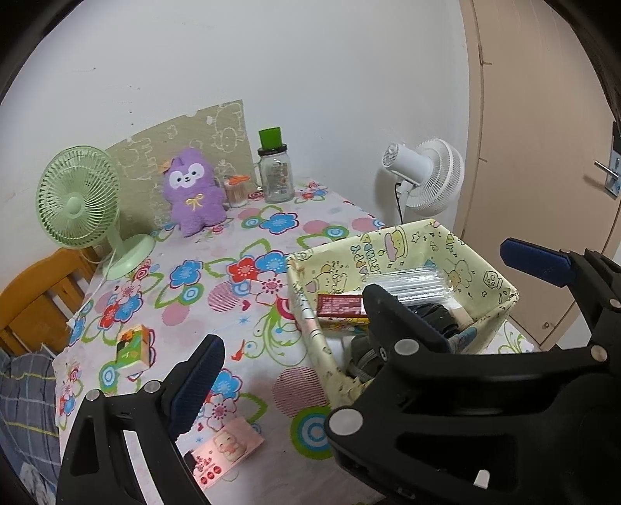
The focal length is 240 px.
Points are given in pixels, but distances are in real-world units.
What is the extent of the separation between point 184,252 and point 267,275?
0.731 ft

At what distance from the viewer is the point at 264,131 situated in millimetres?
471

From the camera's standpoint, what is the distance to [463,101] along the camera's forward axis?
0.770 metres

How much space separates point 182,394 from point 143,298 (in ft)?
1.285

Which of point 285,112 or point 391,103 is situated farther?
point 391,103

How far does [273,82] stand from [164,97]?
11.66 inches

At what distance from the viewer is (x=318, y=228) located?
461 mm

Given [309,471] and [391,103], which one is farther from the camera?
[391,103]

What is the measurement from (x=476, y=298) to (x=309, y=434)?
224 mm

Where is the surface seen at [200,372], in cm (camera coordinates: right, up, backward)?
(-4.7, -4.2, -8.5)

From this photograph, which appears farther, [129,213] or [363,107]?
[363,107]

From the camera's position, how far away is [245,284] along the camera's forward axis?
0.360 m

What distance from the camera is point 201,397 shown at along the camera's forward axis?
8.2cm

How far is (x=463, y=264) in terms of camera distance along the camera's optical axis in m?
0.231

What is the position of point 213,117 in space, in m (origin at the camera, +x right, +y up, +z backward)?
(-0.262, 0.402, -0.491)

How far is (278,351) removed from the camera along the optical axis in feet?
0.873

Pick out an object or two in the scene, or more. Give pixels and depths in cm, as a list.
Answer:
- pink packet (227, 453): 16.8 cm

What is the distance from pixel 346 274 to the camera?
0.268m
